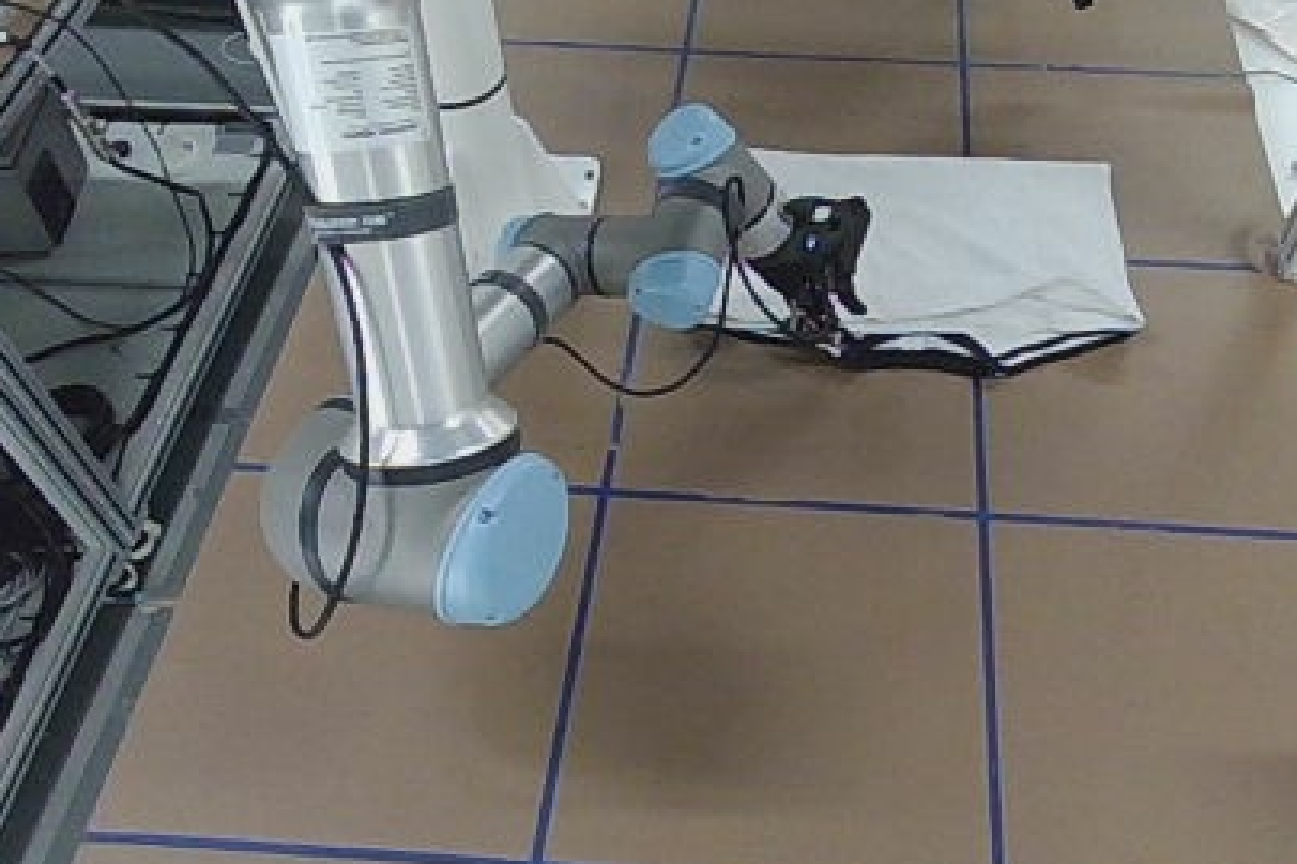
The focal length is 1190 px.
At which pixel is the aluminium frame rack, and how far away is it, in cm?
(1, 409), 179.5 cm
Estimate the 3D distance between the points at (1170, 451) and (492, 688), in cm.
75.9
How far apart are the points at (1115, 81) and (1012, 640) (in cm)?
94.1
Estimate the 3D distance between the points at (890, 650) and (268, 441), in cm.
71.2
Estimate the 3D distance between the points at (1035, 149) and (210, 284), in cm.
172.8
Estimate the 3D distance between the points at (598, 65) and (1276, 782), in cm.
129.6
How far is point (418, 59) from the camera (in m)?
0.668
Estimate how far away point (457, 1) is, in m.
1.192
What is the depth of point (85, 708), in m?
2.041
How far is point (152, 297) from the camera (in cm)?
244.2
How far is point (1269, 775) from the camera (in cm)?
107.0
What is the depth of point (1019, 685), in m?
1.125
